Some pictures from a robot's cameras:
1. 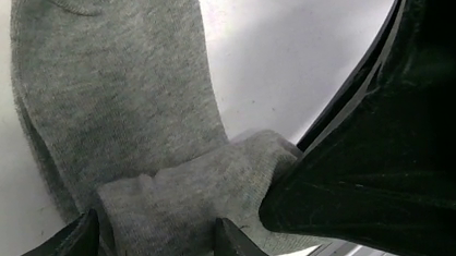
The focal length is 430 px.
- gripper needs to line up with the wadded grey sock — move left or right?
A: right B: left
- B
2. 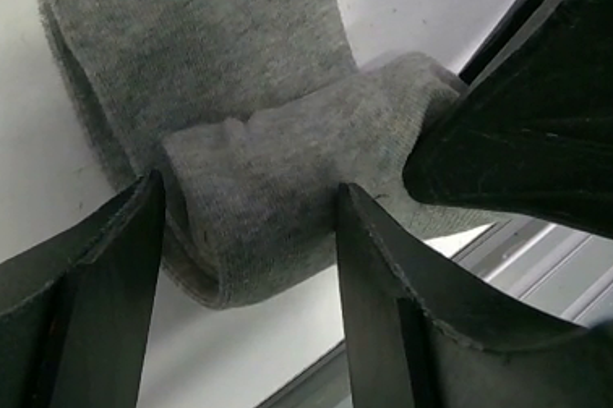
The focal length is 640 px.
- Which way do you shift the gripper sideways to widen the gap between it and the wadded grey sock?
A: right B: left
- A
